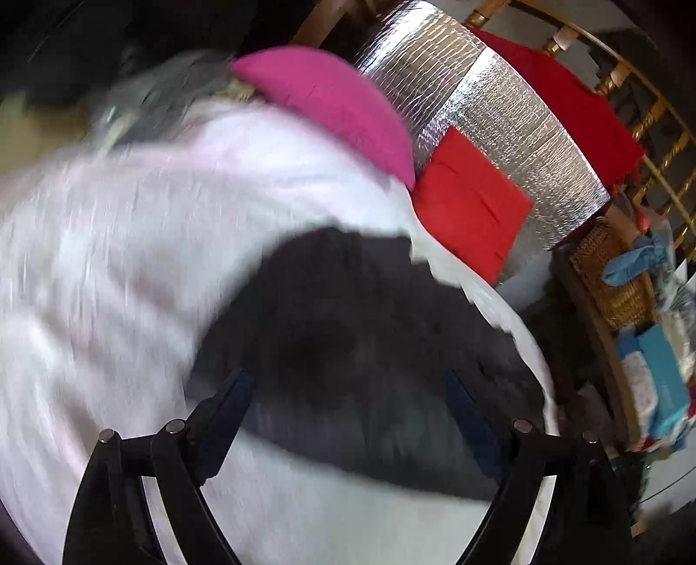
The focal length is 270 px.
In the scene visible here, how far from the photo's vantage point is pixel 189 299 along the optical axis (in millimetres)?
210

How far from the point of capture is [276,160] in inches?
15.88

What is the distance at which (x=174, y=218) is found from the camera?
247 millimetres

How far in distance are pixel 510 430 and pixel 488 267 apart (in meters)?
0.793

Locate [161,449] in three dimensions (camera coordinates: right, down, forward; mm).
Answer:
(-54, 44, 55)

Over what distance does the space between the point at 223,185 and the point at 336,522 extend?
1.370ft

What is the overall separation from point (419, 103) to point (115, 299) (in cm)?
91.2

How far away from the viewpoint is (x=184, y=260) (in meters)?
0.228

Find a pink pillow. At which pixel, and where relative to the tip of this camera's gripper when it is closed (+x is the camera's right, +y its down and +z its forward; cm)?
(330, 104), offset (-2.6, -36.5, 23.8)

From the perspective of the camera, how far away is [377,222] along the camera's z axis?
47.2 cm

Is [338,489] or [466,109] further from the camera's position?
[466,109]

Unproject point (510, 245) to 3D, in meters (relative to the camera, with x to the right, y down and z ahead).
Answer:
(0.545, -0.175, 0.758)

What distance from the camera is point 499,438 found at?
0.064 metres

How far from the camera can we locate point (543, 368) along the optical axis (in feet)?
2.155

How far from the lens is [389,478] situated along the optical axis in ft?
0.685

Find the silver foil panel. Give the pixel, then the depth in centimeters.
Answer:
[500,113], 60.2 centimeters

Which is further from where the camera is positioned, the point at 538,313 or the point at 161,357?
the point at 538,313

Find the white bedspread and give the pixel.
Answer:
(108, 260)

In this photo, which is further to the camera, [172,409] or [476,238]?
[476,238]

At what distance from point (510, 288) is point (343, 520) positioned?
1.129 meters

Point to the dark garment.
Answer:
[360,343]

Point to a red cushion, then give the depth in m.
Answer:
[470, 204], 0.704 m
